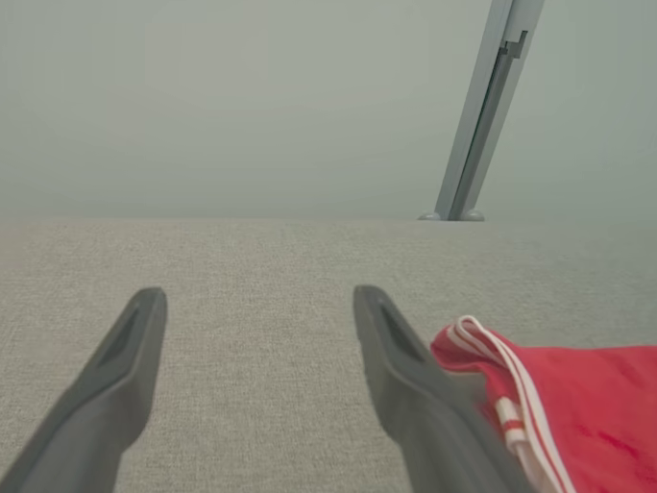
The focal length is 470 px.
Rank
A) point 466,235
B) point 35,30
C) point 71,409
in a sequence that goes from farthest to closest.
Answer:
point 35,30
point 466,235
point 71,409

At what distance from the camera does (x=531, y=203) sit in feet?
2.681

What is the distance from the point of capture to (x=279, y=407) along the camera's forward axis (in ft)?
0.705

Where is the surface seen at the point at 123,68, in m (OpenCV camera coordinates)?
(-0.253, -0.222, 0.562)

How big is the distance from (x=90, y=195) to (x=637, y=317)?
24.39 inches

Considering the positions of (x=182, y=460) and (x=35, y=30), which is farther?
(x=35, y=30)

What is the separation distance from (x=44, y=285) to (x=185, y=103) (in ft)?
1.270

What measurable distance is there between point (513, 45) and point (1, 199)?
0.734 m

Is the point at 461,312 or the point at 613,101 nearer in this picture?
the point at 461,312

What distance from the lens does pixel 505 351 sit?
0.661 ft

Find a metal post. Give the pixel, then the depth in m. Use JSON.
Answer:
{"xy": [498, 63], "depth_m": 0.695}

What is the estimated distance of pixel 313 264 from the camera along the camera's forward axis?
13.16 inches

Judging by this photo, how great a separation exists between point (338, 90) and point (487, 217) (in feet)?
1.110

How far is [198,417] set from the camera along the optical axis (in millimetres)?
204

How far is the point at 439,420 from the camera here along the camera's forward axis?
74 millimetres

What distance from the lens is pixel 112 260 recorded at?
0.313m

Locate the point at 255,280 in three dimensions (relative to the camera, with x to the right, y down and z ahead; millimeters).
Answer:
(-49, 22, 310)

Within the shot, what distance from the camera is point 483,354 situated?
0.679 ft
